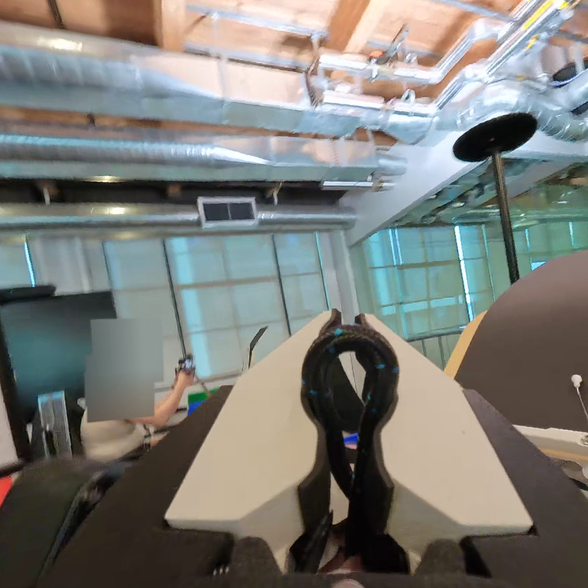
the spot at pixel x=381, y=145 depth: 448 centimeters
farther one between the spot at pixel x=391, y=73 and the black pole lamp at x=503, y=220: the spot at pixel x=391, y=73
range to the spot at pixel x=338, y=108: 321 centimeters
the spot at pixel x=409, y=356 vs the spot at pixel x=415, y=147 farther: the spot at pixel x=415, y=147
